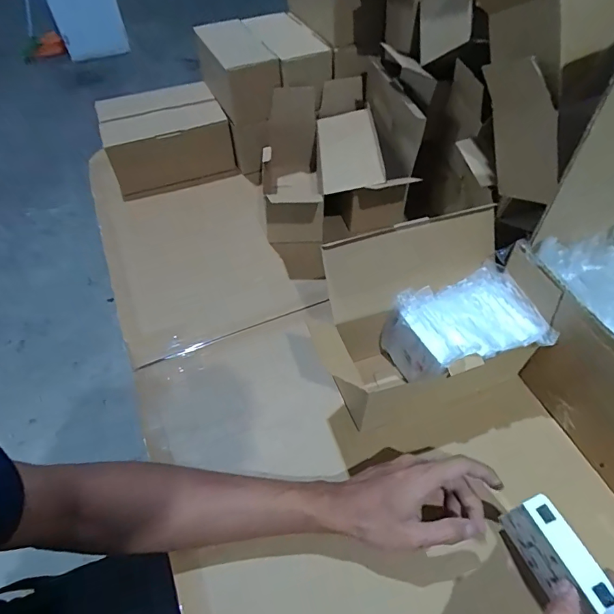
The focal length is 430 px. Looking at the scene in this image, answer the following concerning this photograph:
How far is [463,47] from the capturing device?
550 mm

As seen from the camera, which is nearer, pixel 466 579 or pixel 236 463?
pixel 466 579

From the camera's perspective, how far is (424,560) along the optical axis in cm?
40.9

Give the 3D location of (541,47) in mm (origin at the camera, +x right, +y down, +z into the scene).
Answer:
(209, -231, 379)

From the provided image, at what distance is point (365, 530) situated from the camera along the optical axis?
38.3 cm

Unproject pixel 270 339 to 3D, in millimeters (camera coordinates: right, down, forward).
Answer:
(-50, 44, 574)

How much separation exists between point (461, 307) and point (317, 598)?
0.324 m

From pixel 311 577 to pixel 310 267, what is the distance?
463 millimetres

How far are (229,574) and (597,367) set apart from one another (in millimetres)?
415

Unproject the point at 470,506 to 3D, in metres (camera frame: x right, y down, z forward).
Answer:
(0.159, 0.194, 0.414)

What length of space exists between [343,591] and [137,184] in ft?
2.279

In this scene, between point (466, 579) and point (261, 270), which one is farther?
point (261, 270)

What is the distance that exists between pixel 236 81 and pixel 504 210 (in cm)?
47.3

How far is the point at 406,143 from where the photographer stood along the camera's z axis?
0.643m

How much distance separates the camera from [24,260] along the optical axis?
176.3cm

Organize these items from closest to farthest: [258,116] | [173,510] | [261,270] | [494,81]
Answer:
[173,510], [494,81], [258,116], [261,270]

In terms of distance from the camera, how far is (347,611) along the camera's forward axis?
390mm

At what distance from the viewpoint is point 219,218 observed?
0.808 metres

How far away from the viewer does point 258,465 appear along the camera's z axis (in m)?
0.475

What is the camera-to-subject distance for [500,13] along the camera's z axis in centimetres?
41.2

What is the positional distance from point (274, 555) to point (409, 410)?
218 mm

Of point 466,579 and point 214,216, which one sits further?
point 214,216

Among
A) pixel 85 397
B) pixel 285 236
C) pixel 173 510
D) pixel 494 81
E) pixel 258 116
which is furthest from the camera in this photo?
pixel 85 397
